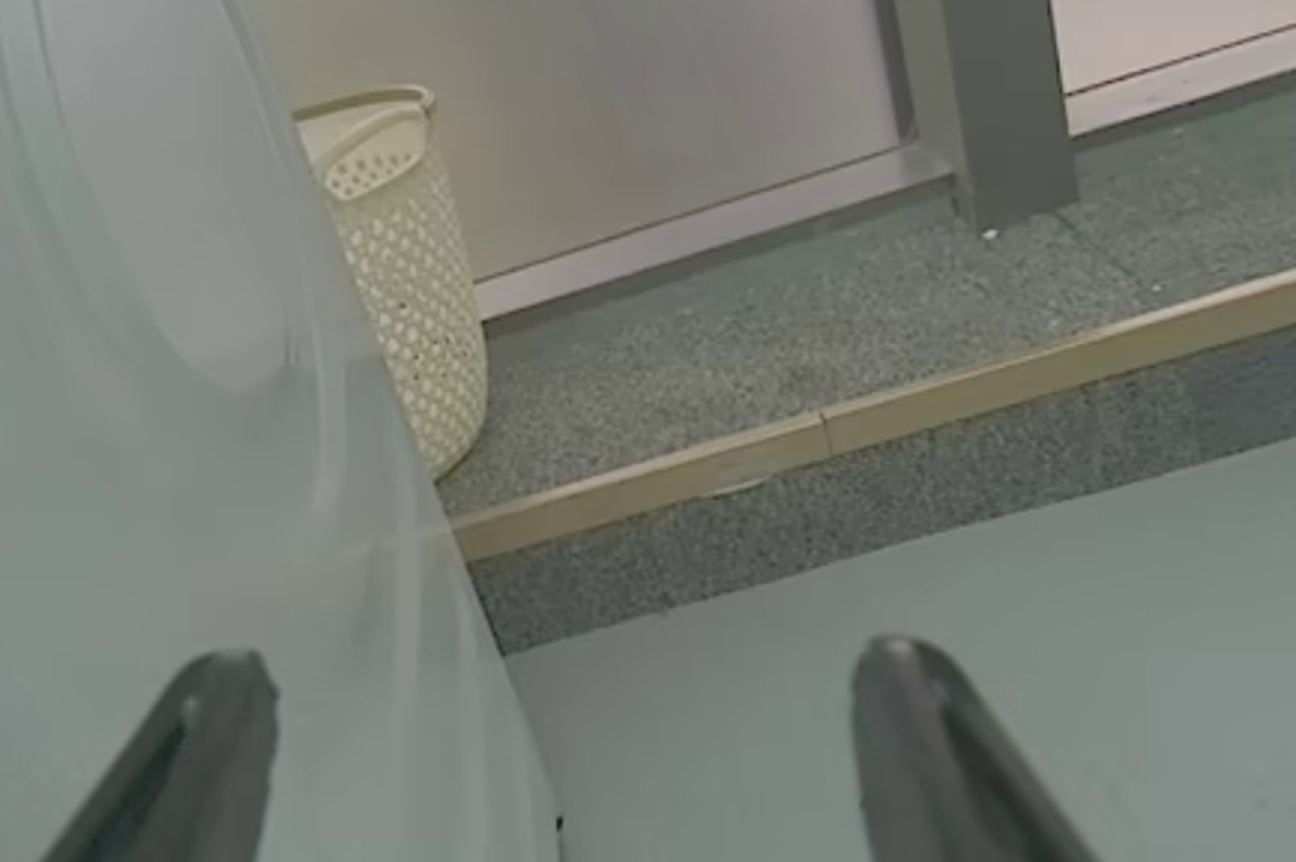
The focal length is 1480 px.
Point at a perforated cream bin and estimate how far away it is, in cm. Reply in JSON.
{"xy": [366, 130], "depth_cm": 94.1}
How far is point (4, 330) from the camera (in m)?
0.33
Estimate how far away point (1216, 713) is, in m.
0.81
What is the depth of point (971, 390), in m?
1.00
